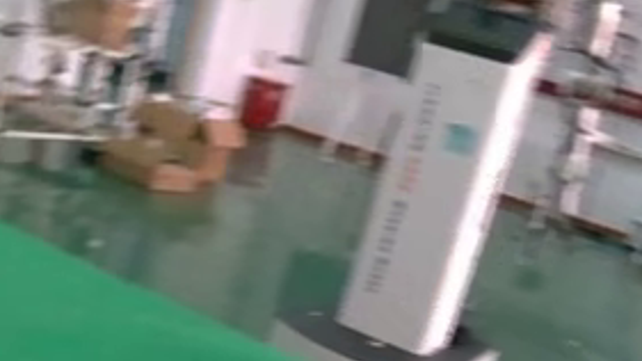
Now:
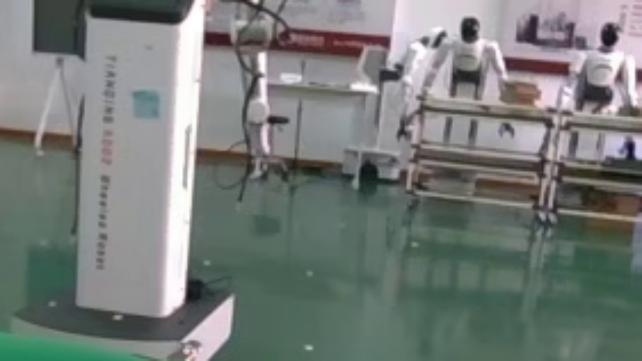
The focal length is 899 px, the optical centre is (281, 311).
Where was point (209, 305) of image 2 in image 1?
[469, 354]
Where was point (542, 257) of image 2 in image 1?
out of view
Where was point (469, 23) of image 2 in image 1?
out of view
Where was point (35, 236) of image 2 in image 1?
[305, 239]
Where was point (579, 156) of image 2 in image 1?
out of view
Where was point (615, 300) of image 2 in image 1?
out of view
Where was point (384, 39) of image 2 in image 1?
out of view
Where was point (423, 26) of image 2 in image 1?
out of view
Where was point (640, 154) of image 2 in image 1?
out of view
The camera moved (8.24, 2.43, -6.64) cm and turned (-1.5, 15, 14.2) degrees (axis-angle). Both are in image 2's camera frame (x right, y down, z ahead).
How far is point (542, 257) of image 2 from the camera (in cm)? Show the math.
In image 1: out of view, so can't triangulate
Depth: about 500.8 cm
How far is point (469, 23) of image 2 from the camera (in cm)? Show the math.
In image 1: out of view, so can't triangulate
Depth: about 622.9 cm
